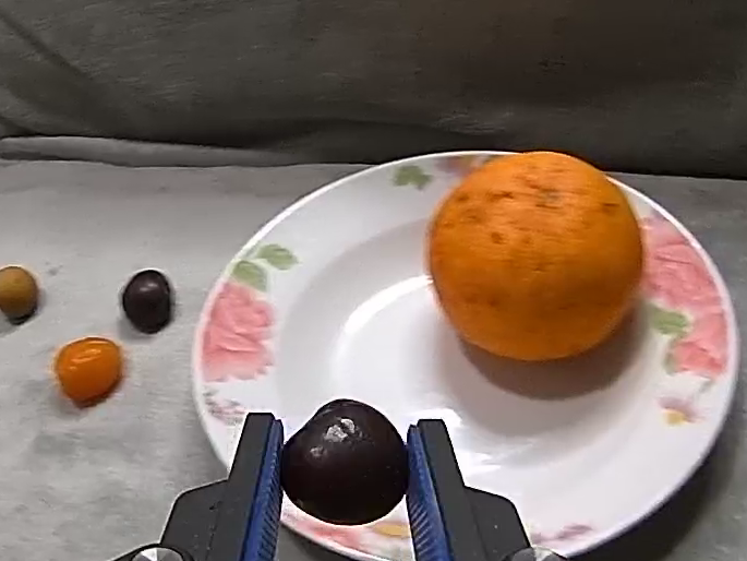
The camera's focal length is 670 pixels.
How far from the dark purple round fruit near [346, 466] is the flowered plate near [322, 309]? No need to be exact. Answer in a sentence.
Measured point to point, the flowered plate near [322, 309] and the dark purple round fruit near [346, 466] are 14cm apart.

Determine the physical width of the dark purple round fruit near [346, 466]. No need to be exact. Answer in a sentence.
Side to side, the width of the dark purple round fruit near [346, 466] is about 2cm.

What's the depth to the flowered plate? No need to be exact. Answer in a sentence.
The depth of the flowered plate is 25cm.

